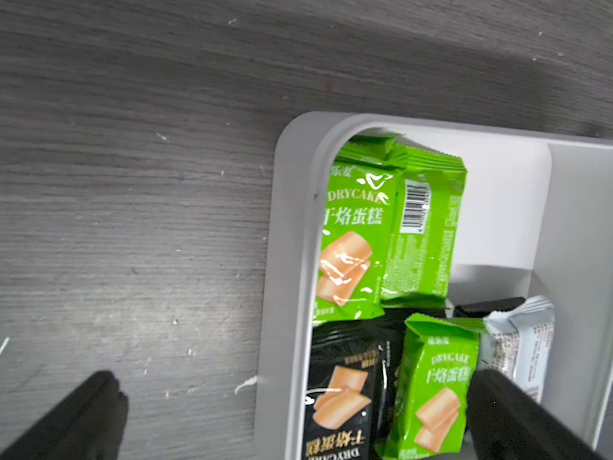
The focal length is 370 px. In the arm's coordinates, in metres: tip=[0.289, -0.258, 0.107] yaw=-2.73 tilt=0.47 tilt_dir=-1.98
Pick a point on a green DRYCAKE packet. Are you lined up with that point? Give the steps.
Green DRYCAKE packet: pixel (439, 359)
Going straight down, the gripper lands at: (216, 270)
Offset right in the image ≈ 0.107 m
Offset up in the image ≈ -0.049 m
Image right, in the arm's axes = (cos(yaw), sin(yaw)) = (cos(-2.73), sin(-2.73)) = (-0.916, -0.400)
Image up, in the arm's axes = (-sin(yaw), cos(yaw)) = (0.400, -0.916)
Move = offset right · image right + offset up · image up = 0.107 · (-0.916, -0.400) + (-0.049) · (0.400, -0.916) = (-0.118, 0.002) m
Target = tip + move = (0.289, -0.258) + (-0.118, 0.002) = (0.171, -0.256) m
Distance to move = √((-0.118)² + 0.002²) = 0.118 m
Lined up (within 0.02 m)? 0.118 ≥ 0.02, so no
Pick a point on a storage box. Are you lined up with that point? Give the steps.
Storage box: pixel (557, 196)
Going straight down, the gripper lands at: (216, 270)
Offset right in the image ≈ 0.209 m
Offset up in the image ≈ 0.022 m
Image right, in the arm's axes = (cos(yaw), sin(yaw)) = (cos(-2.73), sin(-2.73)) = (-0.916, -0.400)
Image up, in the arm's axes = (-sin(yaw), cos(yaw)) = (0.400, -0.916)
Move = offset right · image right + offset up · image up = 0.209 · (-0.916, -0.400) + 0.022 · (0.400, -0.916) = (-0.183, -0.104) m
Target = tip + move = (0.289, -0.258) + (-0.183, -0.104) = (0.106, -0.362) m
Distance to move = √((-0.183)² + (-0.104)²) = 0.210 m
Lined up (within 0.02 m)? 0.210 ≥ 0.02, so no
